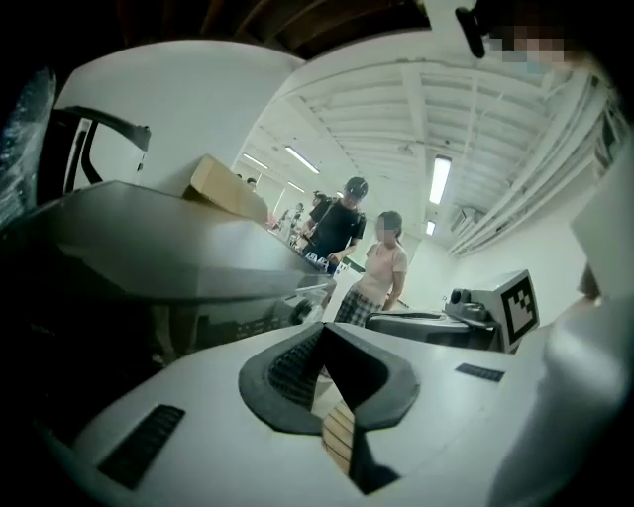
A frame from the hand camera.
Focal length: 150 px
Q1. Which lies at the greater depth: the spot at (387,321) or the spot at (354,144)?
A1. spot at (354,144)

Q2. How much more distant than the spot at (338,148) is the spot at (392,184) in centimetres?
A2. 54

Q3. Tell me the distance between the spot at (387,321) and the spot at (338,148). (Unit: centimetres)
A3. 332

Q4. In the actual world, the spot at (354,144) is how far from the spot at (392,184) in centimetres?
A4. 141

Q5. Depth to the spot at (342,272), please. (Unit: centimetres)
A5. 362

